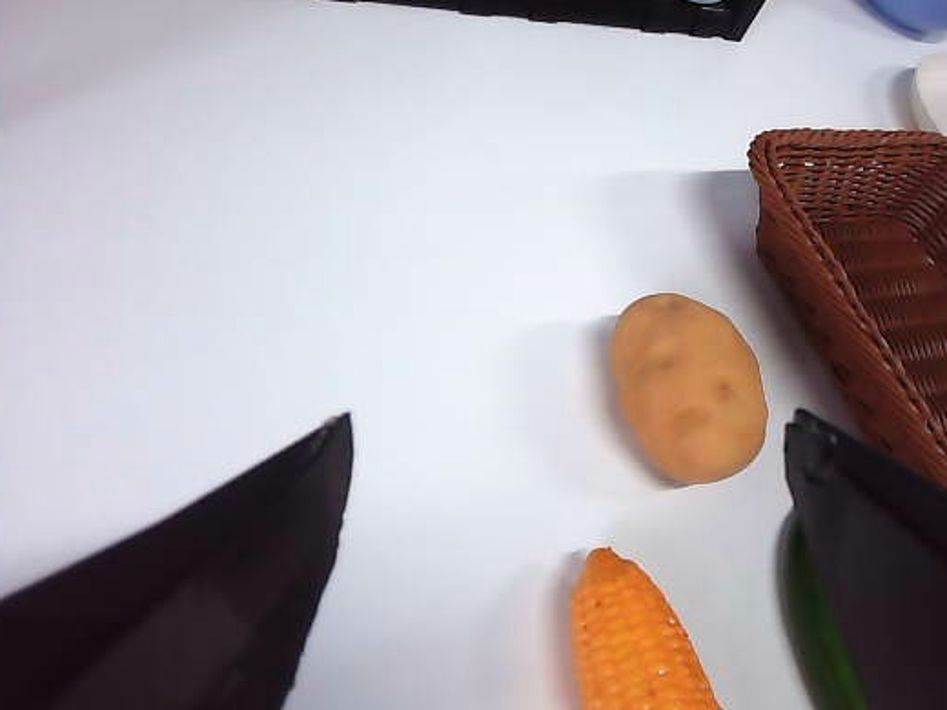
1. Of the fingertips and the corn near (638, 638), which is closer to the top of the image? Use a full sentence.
The fingertips are nearer the top of the image than the corn near (638, 638).
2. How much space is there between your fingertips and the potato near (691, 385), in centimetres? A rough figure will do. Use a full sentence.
Measured at the fingertips, my distance to the potato near (691, 385) is 22 centimetres.
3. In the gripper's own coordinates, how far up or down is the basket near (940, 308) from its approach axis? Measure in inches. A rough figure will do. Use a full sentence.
In the gripper frame, the vertical correction needed to align with the basket near (940, 308) is 5 inches down.
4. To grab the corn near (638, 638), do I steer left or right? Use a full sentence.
With respect to the fingers, the corn near (638, 638) is located on the right.
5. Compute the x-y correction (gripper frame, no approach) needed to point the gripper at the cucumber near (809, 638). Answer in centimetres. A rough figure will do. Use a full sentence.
The sideways and vertical offset from the gripper's axis to the cucumber near (809, 638) is 10 centimetres right and 19 centimetres down.
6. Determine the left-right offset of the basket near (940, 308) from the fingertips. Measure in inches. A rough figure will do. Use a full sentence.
The side-to-side move that centers the gripper on the basket near (940, 308) is 9 inches right.
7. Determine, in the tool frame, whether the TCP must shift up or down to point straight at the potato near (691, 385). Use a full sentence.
For pointing at the potato near (691, 385), the required vertical shift in the end effector's frame is down.
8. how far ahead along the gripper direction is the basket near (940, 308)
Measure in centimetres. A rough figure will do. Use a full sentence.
Counting only the direction the gripper points, the basket near (940, 308) is ahead of the jaw tips by 35 centimetres.
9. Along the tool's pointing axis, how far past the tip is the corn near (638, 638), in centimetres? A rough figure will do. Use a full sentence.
The fingertips would draw level with the corn near (638, 638) after a forward move of 10 centimetres.
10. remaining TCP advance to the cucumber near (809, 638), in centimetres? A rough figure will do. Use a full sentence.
The gripper's remaining advance to be level with the cucumber near (809, 638) is 15 centimetres.
